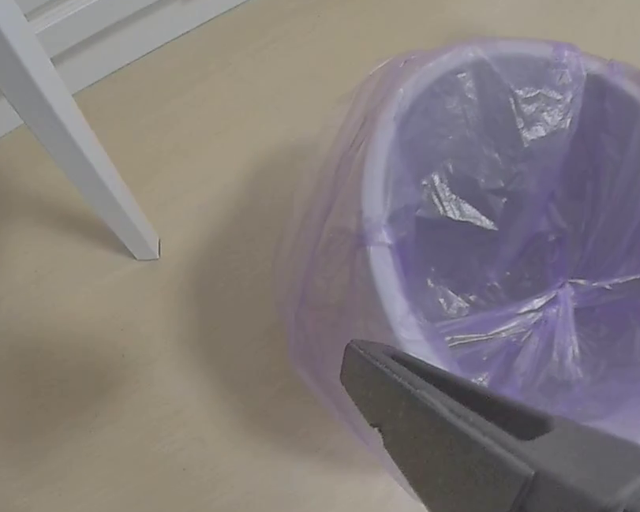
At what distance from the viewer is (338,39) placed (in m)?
0.544

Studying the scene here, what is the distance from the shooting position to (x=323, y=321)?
9.26 inches

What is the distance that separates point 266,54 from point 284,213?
0.799 ft

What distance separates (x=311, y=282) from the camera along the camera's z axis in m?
0.242

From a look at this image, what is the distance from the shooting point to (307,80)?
514 mm

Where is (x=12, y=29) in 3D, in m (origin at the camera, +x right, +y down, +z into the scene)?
(-0.135, -0.100, 0.129)

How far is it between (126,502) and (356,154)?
35.6 cm

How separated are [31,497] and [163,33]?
0.599 metres

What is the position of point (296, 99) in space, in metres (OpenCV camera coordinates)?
(-0.023, -0.194, 0.501)

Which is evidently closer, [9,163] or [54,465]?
[54,465]

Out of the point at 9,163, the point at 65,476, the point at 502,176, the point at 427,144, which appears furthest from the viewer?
the point at 9,163

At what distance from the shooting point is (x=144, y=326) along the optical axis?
0.390 metres

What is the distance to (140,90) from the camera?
0.487 m

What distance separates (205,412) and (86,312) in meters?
0.159

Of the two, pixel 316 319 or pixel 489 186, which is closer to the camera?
pixel 316 319

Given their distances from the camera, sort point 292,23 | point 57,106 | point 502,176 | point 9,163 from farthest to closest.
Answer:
point 292,23, point 9,163, point 502,176, point 57,106

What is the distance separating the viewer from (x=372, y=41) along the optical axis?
0.548 metres

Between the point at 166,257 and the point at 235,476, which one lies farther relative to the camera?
the point at 166,257

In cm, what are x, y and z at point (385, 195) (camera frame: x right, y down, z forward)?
(3.1, -2.8, 20.1)

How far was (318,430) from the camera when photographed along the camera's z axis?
0.382 m

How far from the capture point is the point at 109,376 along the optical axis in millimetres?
369

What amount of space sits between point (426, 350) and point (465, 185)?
0.453ft

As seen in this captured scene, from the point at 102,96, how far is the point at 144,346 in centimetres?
34.8
